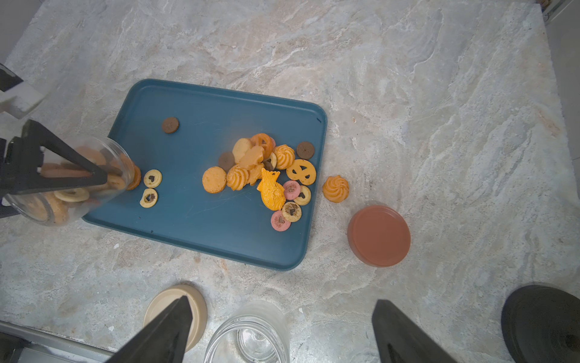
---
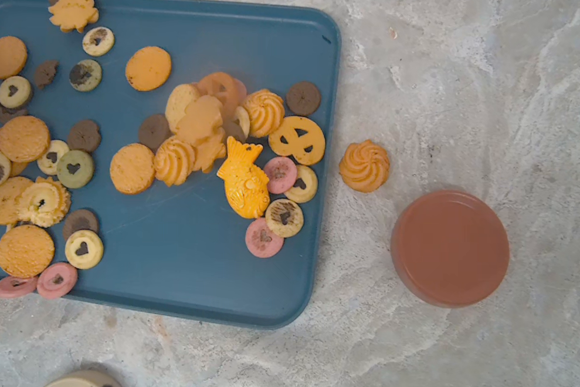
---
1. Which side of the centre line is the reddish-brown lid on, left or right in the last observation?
right
